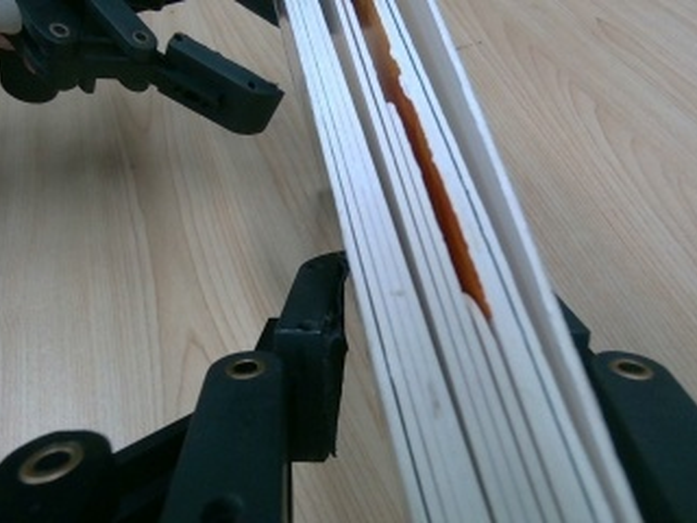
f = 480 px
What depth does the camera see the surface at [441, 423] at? ~5.7 cm
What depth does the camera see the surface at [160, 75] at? ~16.7 cm
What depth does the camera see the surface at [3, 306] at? ~21.4 cm
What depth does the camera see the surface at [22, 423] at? ~18.2 cm
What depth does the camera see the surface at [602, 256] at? ~19.8 cm
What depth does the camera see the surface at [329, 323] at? ~8.0 cm
